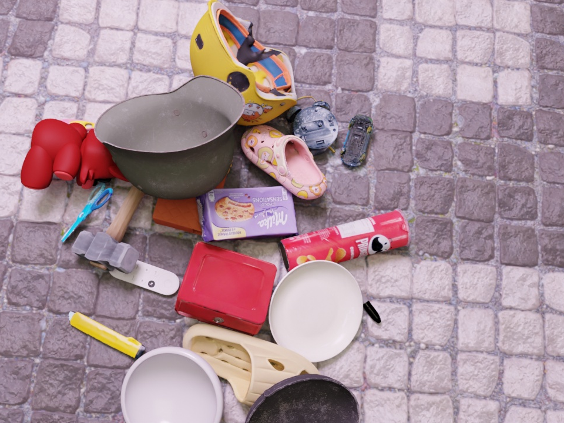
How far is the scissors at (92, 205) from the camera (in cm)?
99.1
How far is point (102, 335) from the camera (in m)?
0.959
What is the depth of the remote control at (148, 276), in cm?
99.5
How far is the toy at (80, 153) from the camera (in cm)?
98.7
